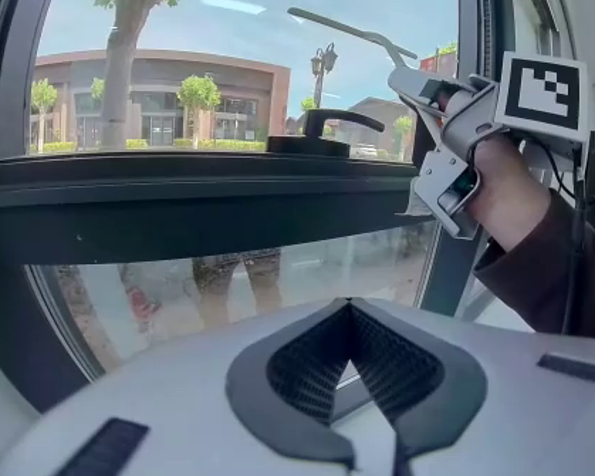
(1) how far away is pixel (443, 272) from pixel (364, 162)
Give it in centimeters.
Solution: About 46.6 centimeters.
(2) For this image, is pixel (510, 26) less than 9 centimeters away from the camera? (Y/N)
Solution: N.
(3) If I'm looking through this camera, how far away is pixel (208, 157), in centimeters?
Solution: About 21.2 centimeters.
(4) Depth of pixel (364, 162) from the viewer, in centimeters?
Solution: About 28.2 centimeters.
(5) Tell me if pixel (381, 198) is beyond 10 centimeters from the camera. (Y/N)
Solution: Y.
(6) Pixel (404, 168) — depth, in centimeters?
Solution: About 30.9 centimeters.
